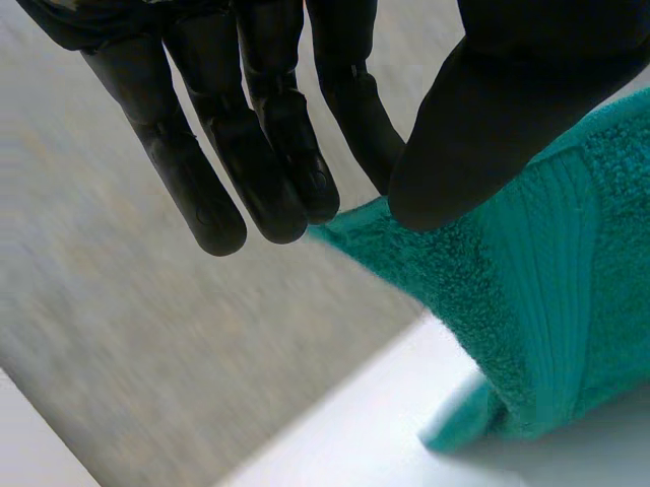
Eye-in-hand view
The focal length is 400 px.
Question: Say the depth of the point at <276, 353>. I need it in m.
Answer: 0.661 m.

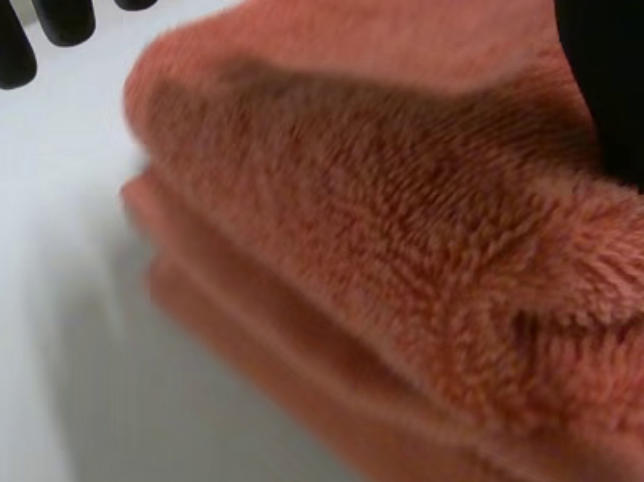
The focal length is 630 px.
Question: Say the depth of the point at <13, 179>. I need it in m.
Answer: 0.297 m.

